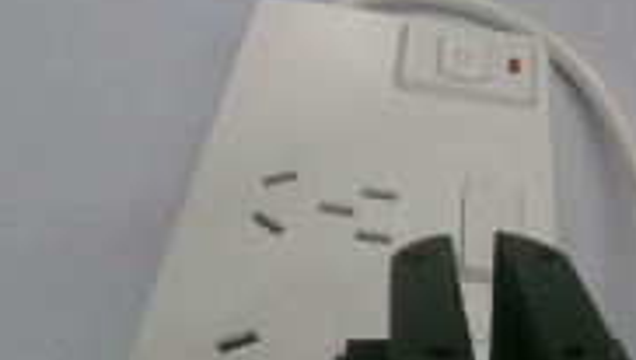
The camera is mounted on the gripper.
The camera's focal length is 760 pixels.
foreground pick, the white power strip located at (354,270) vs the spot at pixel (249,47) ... The white power strip located at (354,270)
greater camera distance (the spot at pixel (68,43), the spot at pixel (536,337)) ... The spot at pixel (68,43)
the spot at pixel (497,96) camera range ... 0.197 m
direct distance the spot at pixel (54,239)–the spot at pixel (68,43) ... 0.077 m
